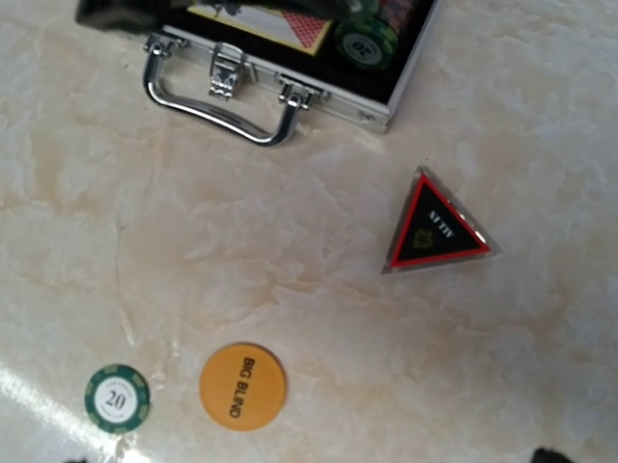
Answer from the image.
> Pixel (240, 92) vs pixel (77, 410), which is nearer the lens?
Pixel (77, 410).
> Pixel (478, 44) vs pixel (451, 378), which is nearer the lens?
Pixel (451, 378).
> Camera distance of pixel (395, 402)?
~268 mm.
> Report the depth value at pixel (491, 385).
~270 mm.
